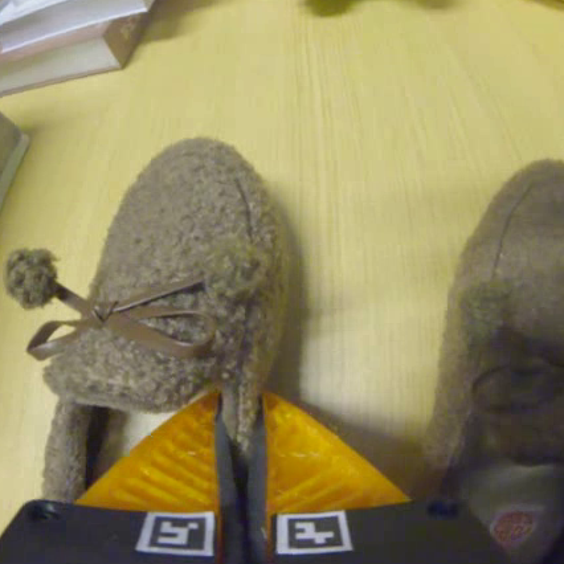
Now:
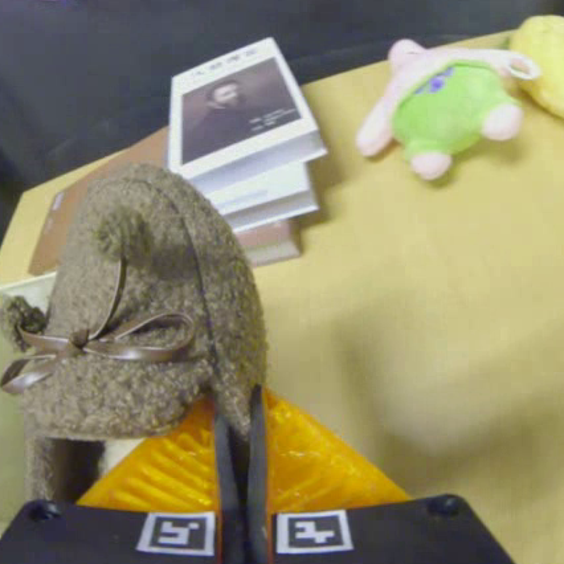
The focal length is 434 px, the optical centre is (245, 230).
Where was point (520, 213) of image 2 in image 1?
[423, 53]
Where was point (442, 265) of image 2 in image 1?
[283, 93]
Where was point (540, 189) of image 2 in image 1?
[462, 35]
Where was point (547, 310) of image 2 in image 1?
[428, 173]
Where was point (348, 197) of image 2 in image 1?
[207, 18]
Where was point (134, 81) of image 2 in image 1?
out of view
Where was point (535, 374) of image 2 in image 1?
[381, 269]
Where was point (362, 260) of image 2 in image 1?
[183, 81]
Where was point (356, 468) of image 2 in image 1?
on the gripper
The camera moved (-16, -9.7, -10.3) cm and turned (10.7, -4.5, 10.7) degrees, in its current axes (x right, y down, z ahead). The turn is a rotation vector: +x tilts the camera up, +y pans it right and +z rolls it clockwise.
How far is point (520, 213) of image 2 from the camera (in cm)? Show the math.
Match in image 1: (423, 53)
Lens distortion: too large to triangulate
Estimated depth: about 38.5 cm
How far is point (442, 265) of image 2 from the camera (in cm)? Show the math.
Match in image 1: (283, 93)
Lens distortion: too large to triangulate
Estimated depth: about 39.4 cm
